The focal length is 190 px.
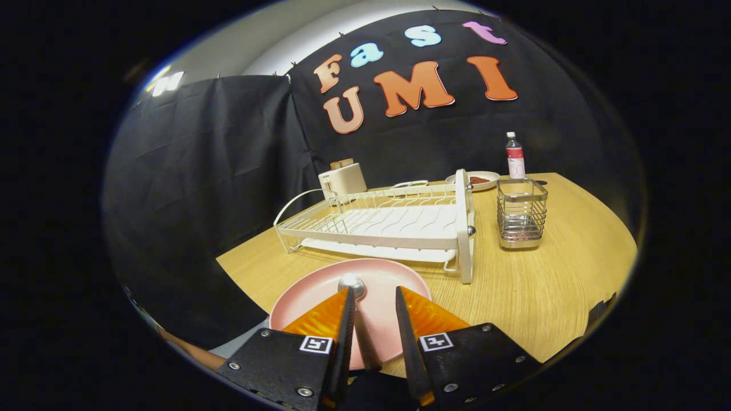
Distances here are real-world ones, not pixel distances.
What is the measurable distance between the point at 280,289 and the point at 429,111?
0.869 metres

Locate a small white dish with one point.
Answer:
(477, 180)

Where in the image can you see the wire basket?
(521, 214)

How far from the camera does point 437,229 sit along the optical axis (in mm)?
325

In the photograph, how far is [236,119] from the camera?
2.481ft

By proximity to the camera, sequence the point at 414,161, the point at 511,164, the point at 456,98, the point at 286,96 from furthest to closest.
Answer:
the point at 286,96 → the point at 414,161 → the point at 456,98 → the point at 511,164

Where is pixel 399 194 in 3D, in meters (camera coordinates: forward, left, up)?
(0.446, -0.067, 0.052)

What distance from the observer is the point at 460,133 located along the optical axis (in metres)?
0.648

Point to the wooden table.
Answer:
(542, 291)

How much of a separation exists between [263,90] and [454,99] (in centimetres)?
119.1

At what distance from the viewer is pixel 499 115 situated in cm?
51.1

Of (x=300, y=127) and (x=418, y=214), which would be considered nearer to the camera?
(x=418, y=214)

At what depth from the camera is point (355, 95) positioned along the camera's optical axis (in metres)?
0.809

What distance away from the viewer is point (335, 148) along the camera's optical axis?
1.035 m

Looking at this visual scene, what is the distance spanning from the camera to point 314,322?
0.089m

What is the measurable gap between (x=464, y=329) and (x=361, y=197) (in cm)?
45.8

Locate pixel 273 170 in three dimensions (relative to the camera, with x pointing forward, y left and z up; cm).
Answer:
(98.7, 58.5, 28.9)

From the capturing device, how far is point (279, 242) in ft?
1.667

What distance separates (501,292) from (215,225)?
1165 mm

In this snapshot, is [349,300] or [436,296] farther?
[436,296]

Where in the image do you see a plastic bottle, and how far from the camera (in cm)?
(515, 155), 43.3 cm

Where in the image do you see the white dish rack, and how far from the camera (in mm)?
[400, 224], 394 mm

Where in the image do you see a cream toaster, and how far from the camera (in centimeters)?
(342, 178), 69.7 centimeters
